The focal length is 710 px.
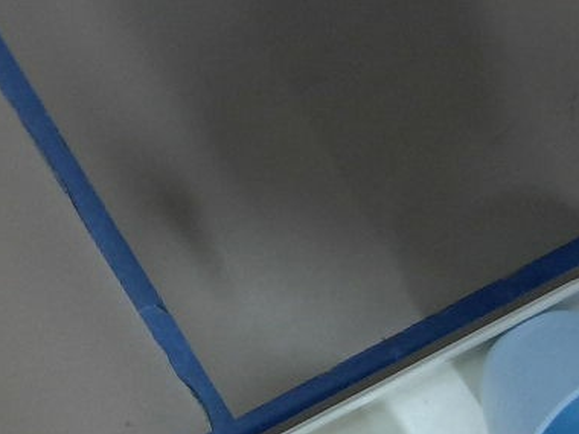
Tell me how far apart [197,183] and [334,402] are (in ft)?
0.317

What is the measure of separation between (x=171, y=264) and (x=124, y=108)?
0.187 ft

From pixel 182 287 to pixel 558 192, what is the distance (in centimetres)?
14.1

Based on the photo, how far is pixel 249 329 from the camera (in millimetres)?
262

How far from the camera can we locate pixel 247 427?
0.877 feet

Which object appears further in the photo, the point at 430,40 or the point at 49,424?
the point at 49,424

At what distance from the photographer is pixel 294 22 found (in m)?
0.245

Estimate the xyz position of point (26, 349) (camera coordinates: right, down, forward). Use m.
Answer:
(-0.096, 0.048, 0.264)

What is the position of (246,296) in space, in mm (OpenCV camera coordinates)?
(-16, 29, 260)

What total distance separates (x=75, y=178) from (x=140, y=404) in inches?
3.40

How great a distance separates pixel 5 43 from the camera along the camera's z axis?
24.9 centimetres

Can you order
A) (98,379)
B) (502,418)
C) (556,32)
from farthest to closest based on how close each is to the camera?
(98,379), (556,32), (502,418)

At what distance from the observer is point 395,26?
0.245m

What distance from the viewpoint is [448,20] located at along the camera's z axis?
0.244m

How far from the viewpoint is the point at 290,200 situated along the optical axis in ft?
0.835

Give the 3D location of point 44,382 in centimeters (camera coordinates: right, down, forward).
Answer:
(-9.0, 6.1, 26.6)

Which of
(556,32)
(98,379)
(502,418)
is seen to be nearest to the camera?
(502,418)

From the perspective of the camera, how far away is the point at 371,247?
10.09 inches

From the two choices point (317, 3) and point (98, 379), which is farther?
point (98, 379)

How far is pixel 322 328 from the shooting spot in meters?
0.261

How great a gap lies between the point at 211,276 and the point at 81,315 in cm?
4.9

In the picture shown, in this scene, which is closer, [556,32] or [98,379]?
[556,32]

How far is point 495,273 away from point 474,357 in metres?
0.032
